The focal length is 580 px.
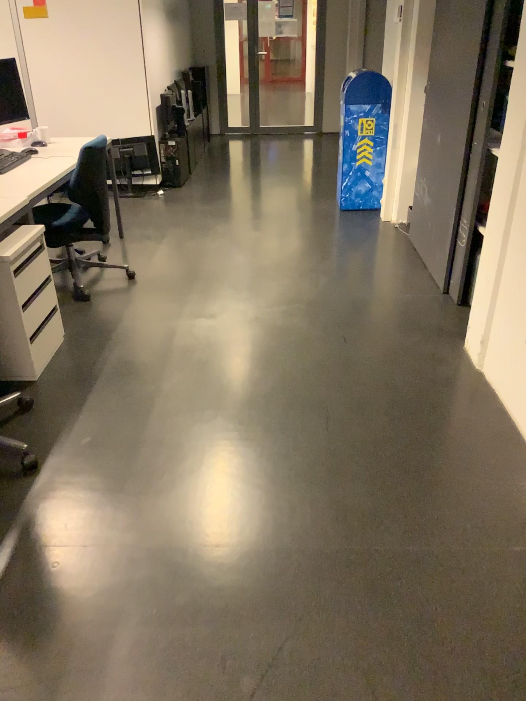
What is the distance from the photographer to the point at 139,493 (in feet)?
6.72

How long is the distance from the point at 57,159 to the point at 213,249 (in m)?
1.19

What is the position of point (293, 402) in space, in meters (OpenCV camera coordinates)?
(0.14, 0.26, 2.53)

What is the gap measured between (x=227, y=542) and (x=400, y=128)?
3600mm

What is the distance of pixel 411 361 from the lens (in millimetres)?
2818

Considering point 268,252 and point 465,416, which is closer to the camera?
point 465,416

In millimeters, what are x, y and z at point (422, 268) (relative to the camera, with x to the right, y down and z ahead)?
(1059, -493, 3857)

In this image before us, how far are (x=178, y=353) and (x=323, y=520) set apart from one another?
4.23 feet

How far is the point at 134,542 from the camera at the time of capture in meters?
1.85

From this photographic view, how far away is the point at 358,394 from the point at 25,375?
151 cm

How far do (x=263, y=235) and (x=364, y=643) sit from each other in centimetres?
334

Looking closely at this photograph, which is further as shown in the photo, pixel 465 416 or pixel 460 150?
pixel 460 150

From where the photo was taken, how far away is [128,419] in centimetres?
244

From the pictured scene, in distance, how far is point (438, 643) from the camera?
154 cm

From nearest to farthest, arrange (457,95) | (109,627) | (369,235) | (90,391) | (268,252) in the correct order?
(109,627), (90,391), (457,95), (268,252), (369,235)

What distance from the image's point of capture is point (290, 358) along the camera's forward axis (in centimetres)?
286

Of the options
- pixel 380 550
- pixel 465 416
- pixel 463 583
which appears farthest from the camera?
pixel 465 416

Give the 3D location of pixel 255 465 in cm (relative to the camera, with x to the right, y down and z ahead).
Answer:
(-3, 46, 218)

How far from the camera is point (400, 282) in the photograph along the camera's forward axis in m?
3.68

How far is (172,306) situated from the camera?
11.1ft

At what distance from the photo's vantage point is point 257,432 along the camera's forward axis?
2.35 m

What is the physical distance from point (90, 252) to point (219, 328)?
1.43 m

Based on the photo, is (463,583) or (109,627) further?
(463,583)
